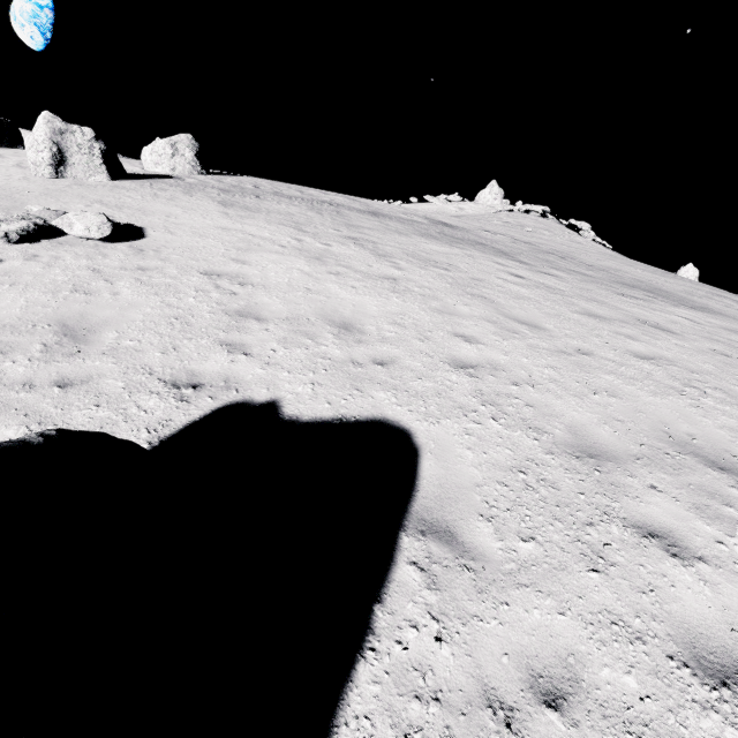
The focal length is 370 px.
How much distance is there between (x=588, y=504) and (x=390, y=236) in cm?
1197

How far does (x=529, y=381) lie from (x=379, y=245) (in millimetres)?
8193

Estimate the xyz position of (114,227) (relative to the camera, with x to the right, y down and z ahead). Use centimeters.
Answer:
(-628, -349, 911)

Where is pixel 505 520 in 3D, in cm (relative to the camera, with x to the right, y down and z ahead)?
(134, 149, 362)

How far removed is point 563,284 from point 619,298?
176 cm

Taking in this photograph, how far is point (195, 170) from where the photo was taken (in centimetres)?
2134

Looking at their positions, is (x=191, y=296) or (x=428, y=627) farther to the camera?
(x=191, y=296)

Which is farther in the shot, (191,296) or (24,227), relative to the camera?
(24,227)

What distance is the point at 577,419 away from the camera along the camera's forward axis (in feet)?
17.1

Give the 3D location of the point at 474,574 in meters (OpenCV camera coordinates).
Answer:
(0.90, 1.76, 3.15)

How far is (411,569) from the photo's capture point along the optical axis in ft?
10.3

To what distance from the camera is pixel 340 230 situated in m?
13.6

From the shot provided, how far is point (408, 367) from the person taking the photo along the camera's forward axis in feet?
19.2

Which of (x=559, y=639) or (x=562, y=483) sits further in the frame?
(x=562, y=483)

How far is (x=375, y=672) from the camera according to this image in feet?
8.27

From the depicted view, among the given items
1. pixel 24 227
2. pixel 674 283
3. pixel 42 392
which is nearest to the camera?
pixel 42 392

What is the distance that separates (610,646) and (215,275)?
28.2 ft

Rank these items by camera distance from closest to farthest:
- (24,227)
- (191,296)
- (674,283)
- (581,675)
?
(581,675) → (191,296) → (24,227) → (674,283)

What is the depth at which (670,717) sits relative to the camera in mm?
2482

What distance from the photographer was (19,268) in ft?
24.1

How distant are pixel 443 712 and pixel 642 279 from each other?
19.4m

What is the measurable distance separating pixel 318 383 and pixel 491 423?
2411 millimetres

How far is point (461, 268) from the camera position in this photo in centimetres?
1146
